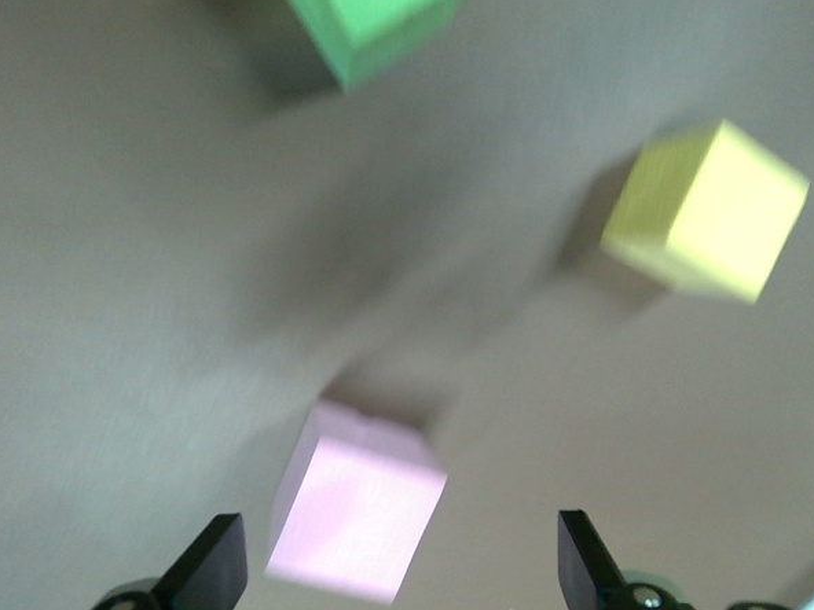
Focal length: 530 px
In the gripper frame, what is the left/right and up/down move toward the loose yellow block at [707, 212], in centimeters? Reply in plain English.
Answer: It's 14.0 centimeters right and 10.4 centimeters up in the gripper's frame.
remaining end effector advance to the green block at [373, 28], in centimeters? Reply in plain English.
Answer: 5.4 centimeters.
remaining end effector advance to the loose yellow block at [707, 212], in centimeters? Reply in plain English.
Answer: 9.8 centimeters.
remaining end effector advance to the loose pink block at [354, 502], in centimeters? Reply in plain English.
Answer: 6.1 centimeters.
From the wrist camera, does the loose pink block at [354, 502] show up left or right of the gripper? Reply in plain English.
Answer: Should be left.
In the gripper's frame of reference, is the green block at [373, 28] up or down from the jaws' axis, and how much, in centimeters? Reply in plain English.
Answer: The gripper's vertical error to the green block at [373, 28], expressed in its own frame, is 16.7 centimeters up.
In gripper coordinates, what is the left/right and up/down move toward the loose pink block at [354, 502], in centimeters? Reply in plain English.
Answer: Aligning the claw with the loose pink block at [354, 502] in the gripper frame takes 2.4 centimeters left and 2.2 centimeters down.
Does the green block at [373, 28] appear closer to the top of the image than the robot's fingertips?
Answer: Yes.
